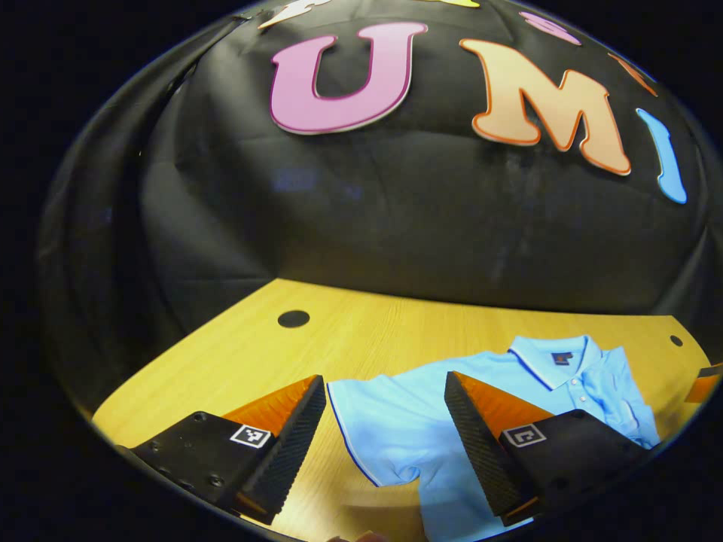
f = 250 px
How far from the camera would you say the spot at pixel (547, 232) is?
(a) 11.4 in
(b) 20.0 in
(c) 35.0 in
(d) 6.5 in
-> a
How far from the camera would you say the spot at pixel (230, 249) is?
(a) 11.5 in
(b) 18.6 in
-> b
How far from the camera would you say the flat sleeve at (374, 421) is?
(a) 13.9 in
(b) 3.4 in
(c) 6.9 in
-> c
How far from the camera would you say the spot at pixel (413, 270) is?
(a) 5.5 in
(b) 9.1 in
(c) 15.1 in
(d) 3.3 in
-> c
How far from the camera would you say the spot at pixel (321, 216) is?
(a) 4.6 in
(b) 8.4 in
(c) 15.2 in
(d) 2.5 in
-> c
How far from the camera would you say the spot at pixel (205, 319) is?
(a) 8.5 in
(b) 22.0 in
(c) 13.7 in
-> b
